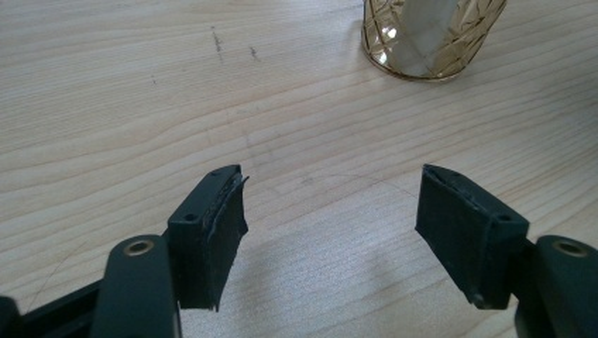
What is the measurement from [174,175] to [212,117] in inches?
1.56

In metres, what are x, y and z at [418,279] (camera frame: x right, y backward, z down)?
(0.047, -0.121, 0.044)

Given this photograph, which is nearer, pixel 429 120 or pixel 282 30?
pixel 429 120

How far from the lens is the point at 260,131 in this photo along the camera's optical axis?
16.3 centimetres

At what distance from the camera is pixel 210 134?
16.3 centimetres

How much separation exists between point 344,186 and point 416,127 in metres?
0.055

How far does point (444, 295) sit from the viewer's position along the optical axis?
0.118 metres

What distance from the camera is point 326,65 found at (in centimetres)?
19.1

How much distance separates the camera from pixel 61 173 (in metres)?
0.150

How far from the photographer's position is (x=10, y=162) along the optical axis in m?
0.154

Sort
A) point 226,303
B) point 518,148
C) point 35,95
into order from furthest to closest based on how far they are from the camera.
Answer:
point 35,95 → point 518,148 → point 226,303

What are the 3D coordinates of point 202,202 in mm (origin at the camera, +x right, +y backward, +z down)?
(-24, -75, 8)

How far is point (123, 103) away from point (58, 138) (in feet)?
0.122

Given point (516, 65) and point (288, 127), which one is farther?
point (516, 65)

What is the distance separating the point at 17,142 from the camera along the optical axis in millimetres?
161

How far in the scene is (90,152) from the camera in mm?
157

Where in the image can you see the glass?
(430, 38)

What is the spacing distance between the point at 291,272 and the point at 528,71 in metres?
0.188
